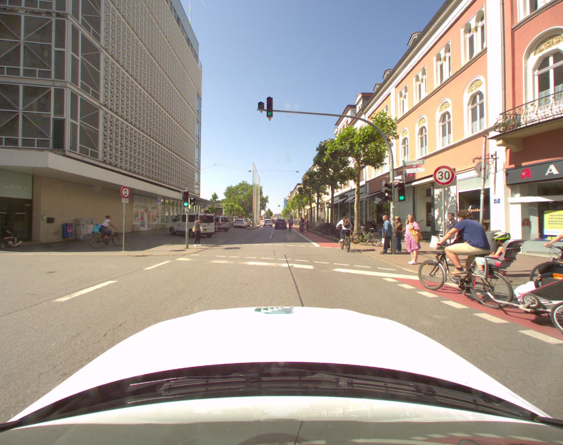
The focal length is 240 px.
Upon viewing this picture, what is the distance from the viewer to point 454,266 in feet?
16.8

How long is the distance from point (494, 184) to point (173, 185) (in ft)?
96.7

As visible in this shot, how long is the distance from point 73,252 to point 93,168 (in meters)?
5.59

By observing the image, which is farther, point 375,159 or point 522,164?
point 375,159

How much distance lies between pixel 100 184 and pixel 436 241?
21949 millimetres

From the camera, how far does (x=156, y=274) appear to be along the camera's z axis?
6.71 m

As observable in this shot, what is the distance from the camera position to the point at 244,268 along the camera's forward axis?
24.1 ft

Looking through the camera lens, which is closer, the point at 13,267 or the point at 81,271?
the point at 81,271

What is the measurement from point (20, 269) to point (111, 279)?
401 cm

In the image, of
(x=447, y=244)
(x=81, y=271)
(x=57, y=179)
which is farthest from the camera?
(x=57, y=179)

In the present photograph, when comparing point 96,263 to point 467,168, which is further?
point 467,168

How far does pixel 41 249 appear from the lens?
1201 cm

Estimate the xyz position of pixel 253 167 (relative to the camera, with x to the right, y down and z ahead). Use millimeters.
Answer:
(-5220, -9905, 43712)

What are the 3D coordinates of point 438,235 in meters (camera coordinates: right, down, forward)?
(3.42, 0.28, 5.45)

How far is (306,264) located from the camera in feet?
26.2

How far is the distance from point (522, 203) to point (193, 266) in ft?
45.9

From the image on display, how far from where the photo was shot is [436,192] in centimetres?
1618

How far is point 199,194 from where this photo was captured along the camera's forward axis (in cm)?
3965

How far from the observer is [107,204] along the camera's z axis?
62.5ft

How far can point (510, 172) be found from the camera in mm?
11073

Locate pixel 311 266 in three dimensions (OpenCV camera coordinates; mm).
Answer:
(909, 1358, 7659)

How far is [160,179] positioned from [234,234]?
34.7 feet

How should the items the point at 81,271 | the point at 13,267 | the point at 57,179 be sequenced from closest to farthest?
1. the point at 81,271
2. the point at 13,267
3. the point at 57,179
